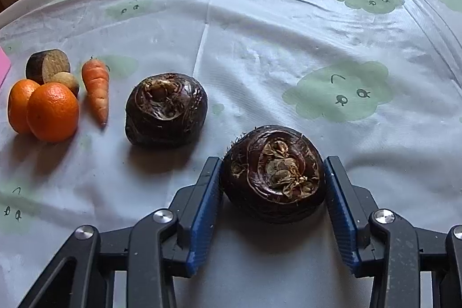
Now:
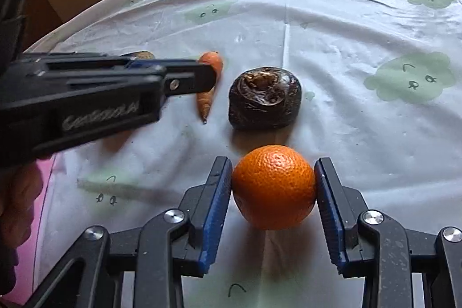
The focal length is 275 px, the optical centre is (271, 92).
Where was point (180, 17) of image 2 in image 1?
[101, 13]
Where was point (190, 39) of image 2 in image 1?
[107, 37]
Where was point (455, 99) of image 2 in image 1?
[392, 118]
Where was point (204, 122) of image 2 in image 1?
[102, 134]
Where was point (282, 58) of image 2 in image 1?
[194, 63]
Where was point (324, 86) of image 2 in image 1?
[235, 97]
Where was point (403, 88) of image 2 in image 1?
[328, 103]
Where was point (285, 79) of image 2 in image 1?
[187, 88]
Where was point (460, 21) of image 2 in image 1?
[403, 28]
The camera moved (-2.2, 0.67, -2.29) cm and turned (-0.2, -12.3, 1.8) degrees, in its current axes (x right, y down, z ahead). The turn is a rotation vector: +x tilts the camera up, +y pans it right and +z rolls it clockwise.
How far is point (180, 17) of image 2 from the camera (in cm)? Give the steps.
Match in image 1: (101, 13)
Lens distortion: too large to triangulate
Depth by eye ≈ 30.9 cm
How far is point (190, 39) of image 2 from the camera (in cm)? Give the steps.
Match in image 1: (107, 37)
Lens distortion: too large to triangulate
Depth by eye ≈ 27.0 cm
